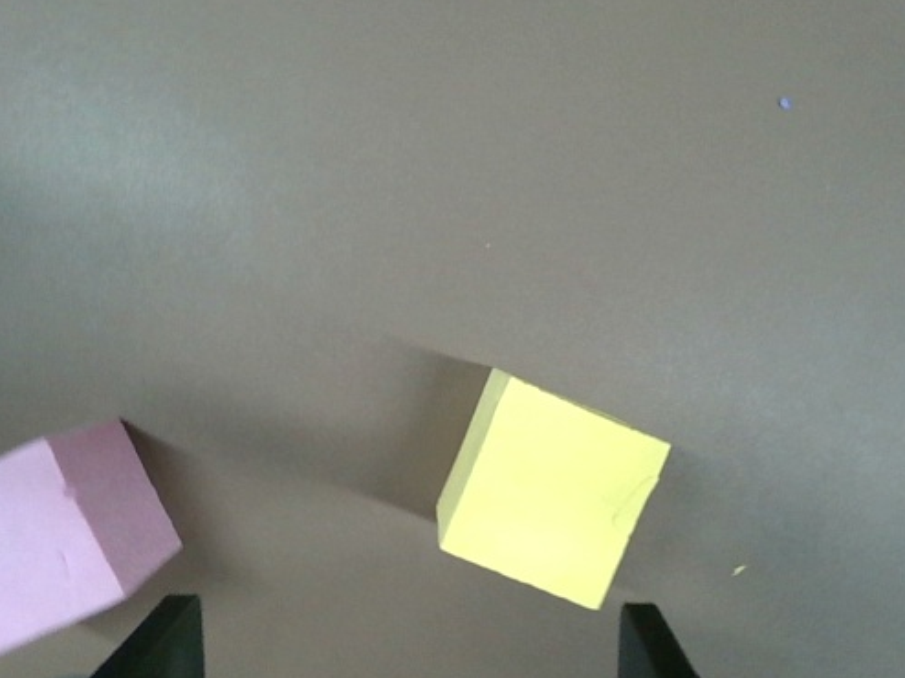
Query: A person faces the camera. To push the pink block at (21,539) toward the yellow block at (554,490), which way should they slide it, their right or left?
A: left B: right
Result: A: left
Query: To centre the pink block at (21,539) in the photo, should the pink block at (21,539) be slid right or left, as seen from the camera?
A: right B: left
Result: A: right
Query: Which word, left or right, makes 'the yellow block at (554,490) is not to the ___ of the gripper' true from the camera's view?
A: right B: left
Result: B: left
